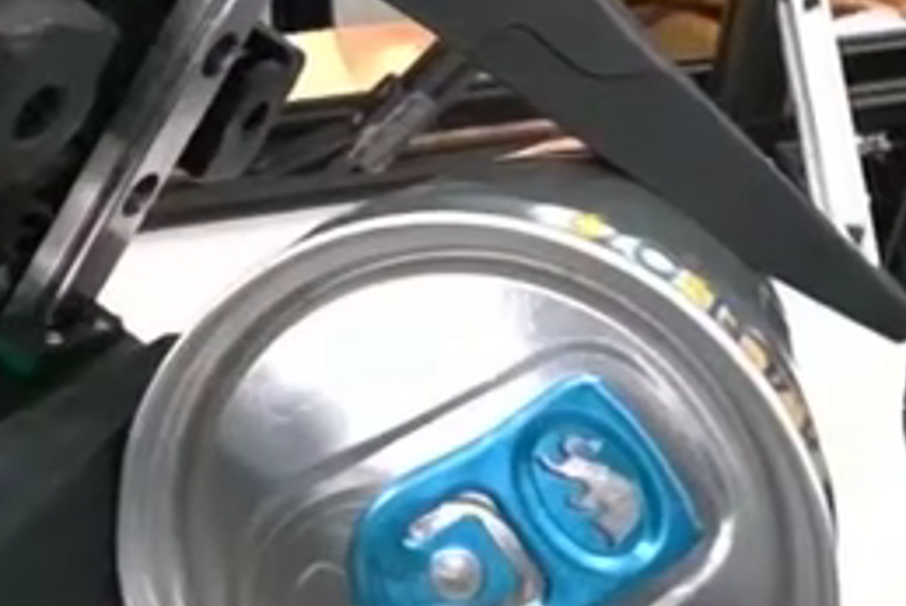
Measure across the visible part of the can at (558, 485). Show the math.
True size ≈ 5.2 cm
Opposite edges: (124, 485), (827, 485)
Apparent size = 827 - 124 = 703 px
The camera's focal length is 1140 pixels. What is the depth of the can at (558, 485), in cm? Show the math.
Depth = focal length * true size / apparent size = 1140 * 5.2 / 703 = 8.4 cm
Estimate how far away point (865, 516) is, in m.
0.428
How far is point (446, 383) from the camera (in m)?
0.088
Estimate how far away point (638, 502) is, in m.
0.084
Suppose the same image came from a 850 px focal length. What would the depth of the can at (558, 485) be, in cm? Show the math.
Depth = focal length * true size / apparent size = 850 * 5.2 / 703 = 6.3 cm
